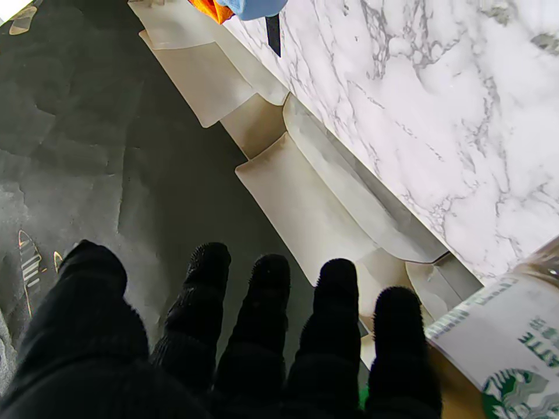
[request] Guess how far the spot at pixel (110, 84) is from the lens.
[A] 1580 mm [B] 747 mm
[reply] B
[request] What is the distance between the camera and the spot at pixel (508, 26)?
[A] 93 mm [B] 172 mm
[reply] B
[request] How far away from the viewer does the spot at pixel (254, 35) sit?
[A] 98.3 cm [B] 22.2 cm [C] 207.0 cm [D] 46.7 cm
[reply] D
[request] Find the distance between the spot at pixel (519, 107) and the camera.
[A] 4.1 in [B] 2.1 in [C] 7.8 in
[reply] C
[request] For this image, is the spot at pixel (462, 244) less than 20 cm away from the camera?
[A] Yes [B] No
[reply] B
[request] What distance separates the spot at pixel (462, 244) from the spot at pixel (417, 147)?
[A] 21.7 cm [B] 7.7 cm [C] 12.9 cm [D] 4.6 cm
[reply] C
